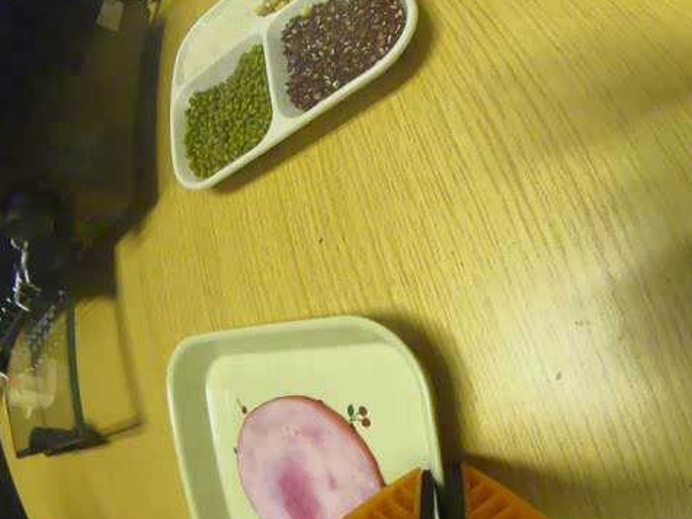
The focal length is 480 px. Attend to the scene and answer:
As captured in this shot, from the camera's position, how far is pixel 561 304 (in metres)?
0.128

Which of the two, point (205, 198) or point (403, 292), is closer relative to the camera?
point (403, 292)

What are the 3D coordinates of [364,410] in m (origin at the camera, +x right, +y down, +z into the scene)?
(0.005, 0.063, 0.162)

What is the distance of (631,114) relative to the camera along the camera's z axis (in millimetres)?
121

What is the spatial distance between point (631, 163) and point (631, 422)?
0.090 metres

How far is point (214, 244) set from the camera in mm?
236

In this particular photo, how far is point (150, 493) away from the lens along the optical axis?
10.44 inches

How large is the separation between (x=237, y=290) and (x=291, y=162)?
72 mm

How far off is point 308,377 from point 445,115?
12.7 cm

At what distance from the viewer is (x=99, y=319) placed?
0.323 meters

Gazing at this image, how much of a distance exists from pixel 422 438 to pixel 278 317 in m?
0.086

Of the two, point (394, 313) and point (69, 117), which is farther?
point (69, 117)

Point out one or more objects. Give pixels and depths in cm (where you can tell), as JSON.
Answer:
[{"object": "oven", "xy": [7, 101]}, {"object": "white square plate", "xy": [228, 359], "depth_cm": 21.1}]

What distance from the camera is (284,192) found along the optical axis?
20.8 centimetres

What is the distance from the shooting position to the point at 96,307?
32.9 centimetres

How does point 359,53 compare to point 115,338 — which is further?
point 115,338

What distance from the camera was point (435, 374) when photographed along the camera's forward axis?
0.151m

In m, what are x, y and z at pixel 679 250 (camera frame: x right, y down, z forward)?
(0.094, -0.004, 0.108)
